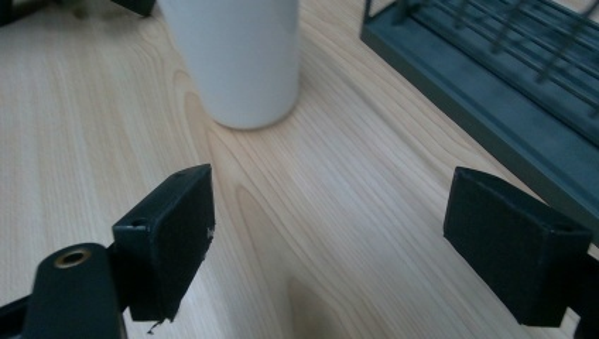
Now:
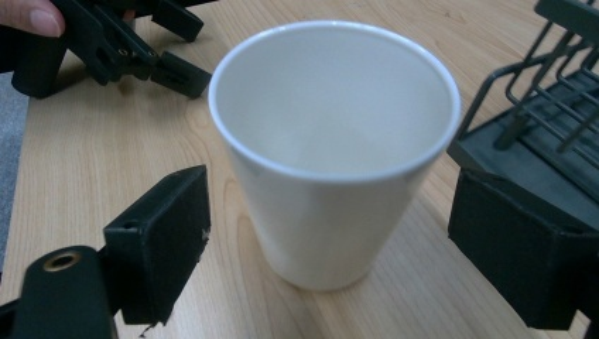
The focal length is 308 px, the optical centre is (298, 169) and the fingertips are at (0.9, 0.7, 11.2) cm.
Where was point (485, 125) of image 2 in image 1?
[386, 9]
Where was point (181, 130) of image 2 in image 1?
[135, 40]
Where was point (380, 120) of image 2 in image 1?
out of view
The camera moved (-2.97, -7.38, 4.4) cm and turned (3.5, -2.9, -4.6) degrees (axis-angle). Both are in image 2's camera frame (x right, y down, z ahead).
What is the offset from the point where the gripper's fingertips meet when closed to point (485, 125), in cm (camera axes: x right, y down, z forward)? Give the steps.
Match in image 1: (386, 9)
Lens distortion: small
Corrected for the turn = (386, 9) rotated by (-3.5, 2.9, 4.6) degrees = (412, 38)
Parallax in y = 38 - 125 = -87 px
Pixels from centre = 38 - 169 = -131 px
Depth = (focal length · move down - pixels from centre · move ahead) / parallax = (308 · (-7.38) - (-131) · 4.4) / (-87) = (-2273.04 - (-576.4)) / (-87) = -1696.64 / (-87) = 19.5 cm
Right of the camera = (x - centre x) · depth / focal length = (485 - 298) · 19.5 / 308 = 11.8 cm
Down from the camera = (y - centre y) · depth / focal length = (125 - 169) · 19.5 / 308 = -2.8 cm
Offset = (right, down, depth) - fingertips = (11.8, -2.8, 19.5) - (0.9, 0.7, 11.2) = (10.9, -3.5, 8.3) cm
Is that point where the fingertips would close? no
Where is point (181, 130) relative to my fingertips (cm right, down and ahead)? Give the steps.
Match in image 1: (135, 40)
Lens distortion: small
Corrected for the turn = (135, 40) rotated by (-3.5, 2.9, 4.6) degrees = (168, 53)
Parallax in y = 53 - 130 = -77 px
Pixels from centre = 53 - 169 = -116 px
Depth = (focal length · move down - pixels from centre · move ahead) / parallax = (308 · (-7.38) - (-116) · 4.4) / (-77) = (-2273.04 - (-510.4)) / (-77) = -1762.64 / (-77) = 22.9 cm
Right of the camera = (x - centre x) · depth / focal length = (181 - 298) · 22.9 / 308 = -8.7 cm
Down from the camera = (y - centre y) · depth / focal length = (130 - 169) · 22.9 / 308 = -2.9 cm
Offset = (right, down, depth) - fingertips = (-8.7, -2.9, 22.9) - (0.9, 0.7, 11.2) = (-9.6, -3.6, 11.7) cm
Is that point where the fingertips would close? no
